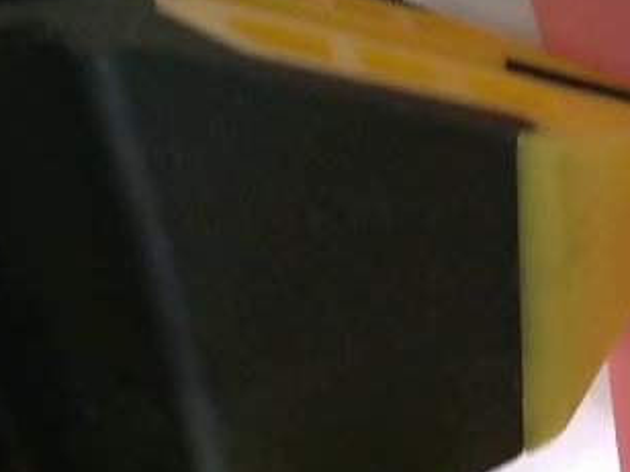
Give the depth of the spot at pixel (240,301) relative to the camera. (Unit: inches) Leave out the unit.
2.7
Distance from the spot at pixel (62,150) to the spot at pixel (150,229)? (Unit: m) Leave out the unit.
0.009
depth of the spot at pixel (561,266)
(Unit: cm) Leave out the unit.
7.3
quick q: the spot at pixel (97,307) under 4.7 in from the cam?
Yep
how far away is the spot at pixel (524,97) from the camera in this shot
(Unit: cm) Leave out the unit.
8.2
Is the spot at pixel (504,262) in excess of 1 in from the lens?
Yep
